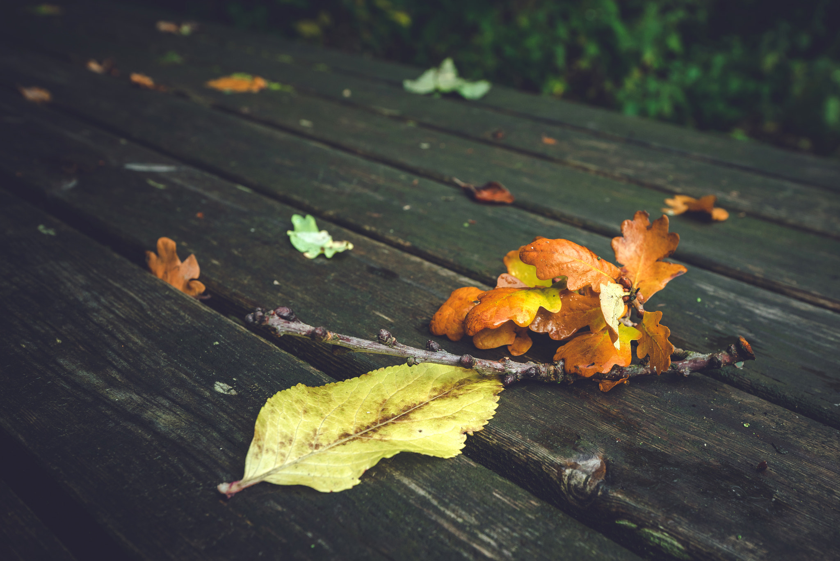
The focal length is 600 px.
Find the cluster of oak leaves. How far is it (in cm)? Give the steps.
Position in the image: (574, 301)
Opposite edges: (430, 326), (685, 271)
Span in pixels = √((685 - 430)² + (326 - 271)²) = 261 px
Real span ≈ 9.5 cm
Distance from the camera = focal length · real span / span in pixels = 600 · 9.5 / 261 = 21.8 cm
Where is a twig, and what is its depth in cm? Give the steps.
Position in the image: (485, 365)
Opposite edges: (245, 319), (754, 357)
Span in pixels = √((754 - 245)² + (357 - 319)²) = 510 px
Real span ≈ 18.1 cm
Distance from the camera = focal length · real span / span in pixels = 600 · 18.1 / 510 = 21.3 cm
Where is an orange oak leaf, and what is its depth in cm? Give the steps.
Position in the image: (569, 263)
Opposite edges: (521, 250), (617, 278)
Span in pixels = √((617 - 521)² + (278 - 250)²) = 100 px
Real span ≈ 3.6 cm
Distance from the camera = focal length · real span / span in pixels = 600 · 3.6 / 100 = 21.6 cm
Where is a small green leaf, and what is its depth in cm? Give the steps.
Position in the image: (446, 82)
Opposite edges: (403, 80), (490, 86)
Span in pixels = √((490 - 403)² + (86 - 80)²) = 87 px
Real span ≈ 8.0 cm
Distance from the camera = focal length · real span / span in pixels = 600 · 8.0 / 87 = 55.2 cm
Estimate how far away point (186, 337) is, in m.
0.23
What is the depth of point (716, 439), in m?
0.20
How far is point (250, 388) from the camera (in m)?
0.21
